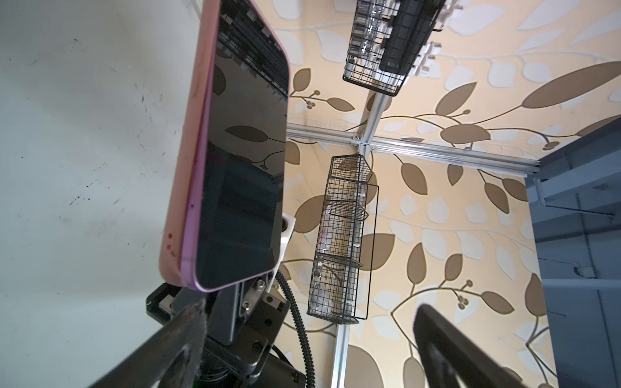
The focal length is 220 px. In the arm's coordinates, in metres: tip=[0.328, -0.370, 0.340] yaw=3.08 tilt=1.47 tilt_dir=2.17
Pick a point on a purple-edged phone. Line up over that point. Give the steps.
Purple-edged phone: at (242, 168)
Going straight down, the gripper lands at: (206, 297)
Error right in the picture ≈ 0.060 m
Error up in the picture ≈ -0.010 m (measured in the arm's xy plane; from this camera angle, the point appears above the landing spot)
Picture right, in the arm's axes = (cos(yaw), sin(yaw)) = (cos(3.08), sin(3.08)) = (-0.998, 0.062)
Picture up, in the arm's axes = (-sin(yaw), cos(yaw)) = (-0.062, -0.998)
Move = error right · picture right + error up · picture up = 0.060 · (-0.998, 0.062) + (-0.010) · (-0.062, -0.998) = (-0.059, 0.014) m
Goal = tip + move = (0.328, -0.370) + (-0.059, 0.014) = (0.269, -0.356) m
Length of the move = √((-0.059)² + 0.014²) = 0.061 m
Lined up already (within 0.02 m)? 0.061 ≥ 0.02, so no
